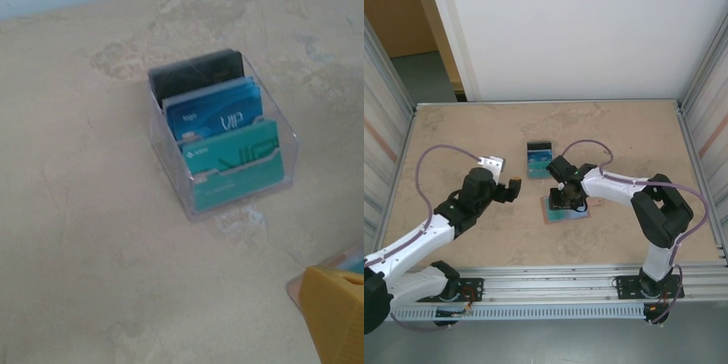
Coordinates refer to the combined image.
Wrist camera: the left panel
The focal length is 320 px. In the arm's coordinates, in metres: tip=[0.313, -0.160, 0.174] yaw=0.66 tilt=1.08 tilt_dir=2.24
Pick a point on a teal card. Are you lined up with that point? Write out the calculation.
Teal card: at (235, 160)
Going straight down, the gripper lands at: (141, 347)
Gap right in the image ≈ 0.080 m
Gap up in the image ≈ 0.137 m
Image right, in the arm's axes = (cos(yaw), sin(yaw)) = (cos(0.66), sin(0.66)) = (0.790, 0.613)
Image up, in the arm's axes = (-sin(yaw), cos(yaw)) = (-0.613, 0.790)
Move = gap right × image right + gap up × image up = 0.080 × (0.790, 0.613) + 0.137 × (-0.613, 0.790) = (-0.021, 0.157) m
Goal = tip + move = (0.313, -0.160) + (-0.021, 0.157) = (0.292, -0.003) m
Length of the move = √((-0.021)² + 0.157²) = 0.158 m
Lined up (within 0.02 m)? 0.158 ≥ 0.02, so no
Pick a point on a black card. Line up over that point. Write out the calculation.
Black card: at (197, 71)
Going straight down, the gripper lands at: (141, 347)
Gap right in the image ≈ 0.049 m
Gap up in the image ≈ 0.208 m
Image right, in the arm's axes = (cos(yaw), sin(yaw)) = (cos(0.66), sin(0.66)) = (0.790, 0.613)
Image up, in the arm's axes = (-sin(yaw), cos(yaw)) = (-0.613, 0.790)
Move = gap right × image right + gap up × image up = 0.049 × (0.790, 0.613) + 0.208 × (-0.613, 0.790) = (-0.089, 0.194) m
Goal = tip + move = (0.313, -0.160) + (-0.089, 0.194) = (0.224, 0.034) m
Length of the move = √((-0.089)² + 0.194²) = 0.213 m
Lined up to begin with (within 0.02 m)? 0.213 ≥ 0.02, so no
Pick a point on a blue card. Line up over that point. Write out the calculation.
Blue card: at (214, 114)
Going straight down, the gripper lands at: (141, 347)
Gap right in the image ≈ 0.063 m
Gap up in the image ≈ 0.173 m
Image right, in the arm's axes = (cos(yaw), sin(yaw)) = (cos(0.66), sin(0.66)) = (0.790, 0.613)
Image up, in the arm's axes = (-sin(yaw), cos(yaw)) = (-0.613, 0.790)
Move = gap right × image right + gap up × image up = 0.063 × (0.790, 0.613) + 0.173 × (-0.613, 0.790) = (-0.056, 0.175) m
Goal = tip + move = (0.313, -0.160) + (-0.056, 0.175) = (0.257, 0.015) m
Length of the move = √((-0.056)² + 0.175²) = 0.184 m
Lined up to begin with (within 0.02 m)? 0.184 ≥ 0.02, so no
